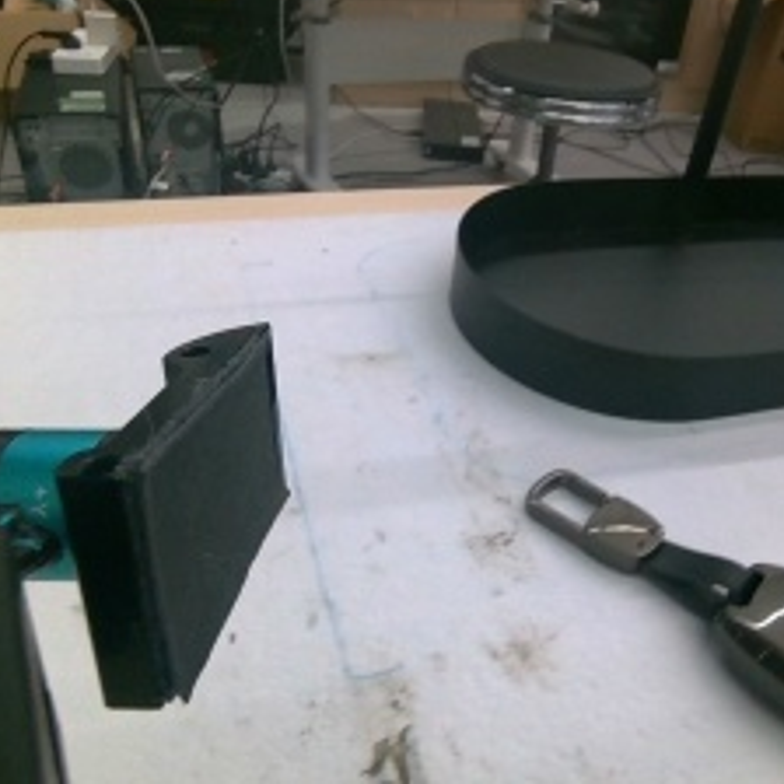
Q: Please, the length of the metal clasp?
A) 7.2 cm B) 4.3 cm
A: B) 4.3 cm
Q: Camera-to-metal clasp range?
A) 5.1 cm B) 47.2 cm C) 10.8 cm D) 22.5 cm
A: D) 22.5 cm
